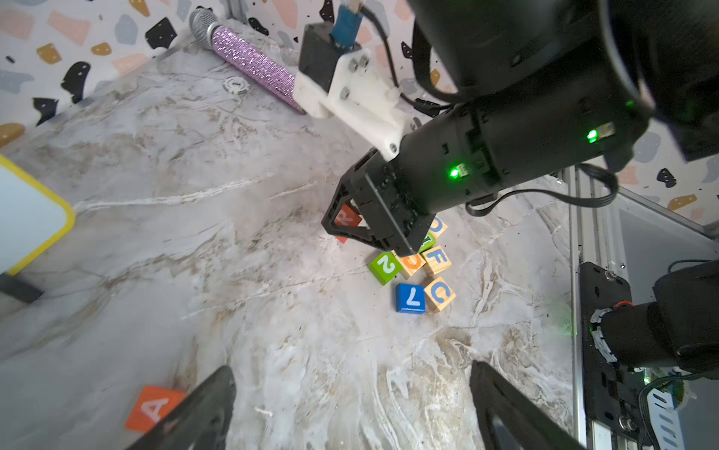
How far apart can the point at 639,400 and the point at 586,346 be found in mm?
67

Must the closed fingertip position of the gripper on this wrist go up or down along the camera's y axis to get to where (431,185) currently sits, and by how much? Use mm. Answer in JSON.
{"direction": "up", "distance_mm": 79}

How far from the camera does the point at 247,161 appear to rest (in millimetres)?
350

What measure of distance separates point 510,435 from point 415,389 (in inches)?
8.47

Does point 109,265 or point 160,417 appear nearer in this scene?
point 160,417

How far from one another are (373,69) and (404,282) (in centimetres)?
22.1

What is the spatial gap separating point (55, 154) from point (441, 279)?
0.486m

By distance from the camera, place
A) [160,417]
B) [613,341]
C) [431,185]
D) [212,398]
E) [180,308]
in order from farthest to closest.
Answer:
1. [613,341]
2. [180,308]
3. [160,417]
4. [431,185]
5. [212,398]

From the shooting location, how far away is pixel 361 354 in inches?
10.53

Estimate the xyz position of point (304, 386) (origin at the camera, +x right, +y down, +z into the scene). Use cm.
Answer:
(-4.9, 13.9, 24.5)

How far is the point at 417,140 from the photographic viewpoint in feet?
0.522

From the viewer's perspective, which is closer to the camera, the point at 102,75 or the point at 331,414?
the point at 331,414

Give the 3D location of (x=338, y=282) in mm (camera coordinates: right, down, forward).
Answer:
(-19, 54, 298)

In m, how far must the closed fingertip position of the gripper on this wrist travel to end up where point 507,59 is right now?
0.127

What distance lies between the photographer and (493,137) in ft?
0.422

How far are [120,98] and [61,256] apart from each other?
22.7 centimetres

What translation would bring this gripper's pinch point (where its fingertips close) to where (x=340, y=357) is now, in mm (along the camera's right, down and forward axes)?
(-15, 70, 168)

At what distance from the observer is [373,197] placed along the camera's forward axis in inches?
6.23

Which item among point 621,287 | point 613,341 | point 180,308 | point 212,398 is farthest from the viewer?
point 621,287

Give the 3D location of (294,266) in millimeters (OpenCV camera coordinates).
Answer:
(-71, 36, 296)

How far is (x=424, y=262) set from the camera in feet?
1.035

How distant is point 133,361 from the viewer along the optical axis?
229 mm

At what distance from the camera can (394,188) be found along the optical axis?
169mm

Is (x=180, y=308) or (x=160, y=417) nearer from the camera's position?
(x=160, y=417)

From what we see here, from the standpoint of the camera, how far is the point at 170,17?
1.414 ft

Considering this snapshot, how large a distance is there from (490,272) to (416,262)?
11.4 centimetres

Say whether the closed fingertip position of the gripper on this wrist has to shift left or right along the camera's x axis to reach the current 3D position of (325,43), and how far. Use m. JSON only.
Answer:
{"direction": "left", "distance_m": 0.018}
